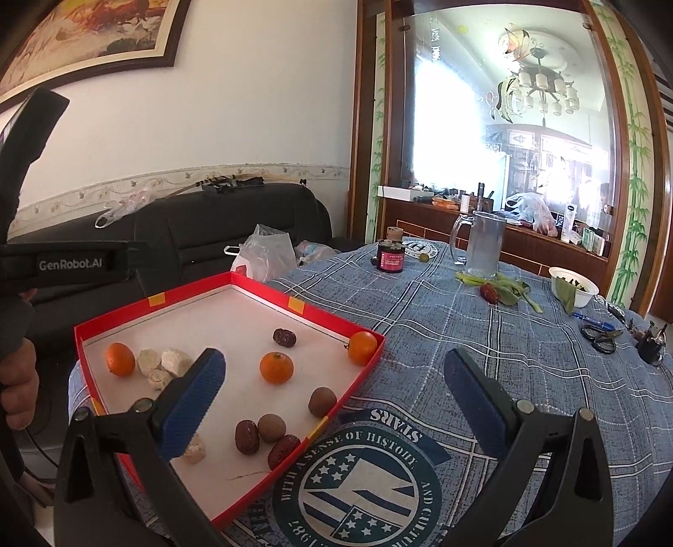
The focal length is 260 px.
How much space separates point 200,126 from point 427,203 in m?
1.21

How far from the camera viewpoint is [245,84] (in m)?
1.06

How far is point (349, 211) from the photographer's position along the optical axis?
1596mm

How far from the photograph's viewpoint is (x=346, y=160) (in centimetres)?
170.6

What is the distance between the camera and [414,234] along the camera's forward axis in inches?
48.84

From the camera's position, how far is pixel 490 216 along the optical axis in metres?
0.46

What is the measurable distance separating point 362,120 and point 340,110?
10.98 inches

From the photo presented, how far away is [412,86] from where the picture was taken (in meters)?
1.20

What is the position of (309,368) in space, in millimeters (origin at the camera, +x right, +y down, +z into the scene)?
(-24, 90, 247)

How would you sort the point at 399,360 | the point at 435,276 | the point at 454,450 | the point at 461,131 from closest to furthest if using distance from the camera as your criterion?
the point at 454,450
the point at 399,360
the point at 435,276
the point at 461,131

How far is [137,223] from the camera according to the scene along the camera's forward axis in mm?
800

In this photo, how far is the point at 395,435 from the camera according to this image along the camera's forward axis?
0.584ft

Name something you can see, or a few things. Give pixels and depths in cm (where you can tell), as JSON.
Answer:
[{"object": "red fruit", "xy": [488, 293], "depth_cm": 40.9}, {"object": "shallow red tray", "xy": [236, 279], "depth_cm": 37.7}, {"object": "red jar", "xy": [390, 258], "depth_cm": 50.7}, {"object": "blue plaid cloth", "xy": [505, 362], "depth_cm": 25.7}, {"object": "glass pitcher", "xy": [482, 248]}, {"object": "white bowl", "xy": [574, 290]}]

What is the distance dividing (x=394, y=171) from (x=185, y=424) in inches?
58.46

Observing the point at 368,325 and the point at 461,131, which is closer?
the point at 368,325

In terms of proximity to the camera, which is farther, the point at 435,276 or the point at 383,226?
the point at 383,226

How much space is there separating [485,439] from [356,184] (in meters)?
1.60

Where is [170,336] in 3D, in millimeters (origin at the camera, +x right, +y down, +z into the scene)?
(-188, 68, 251)
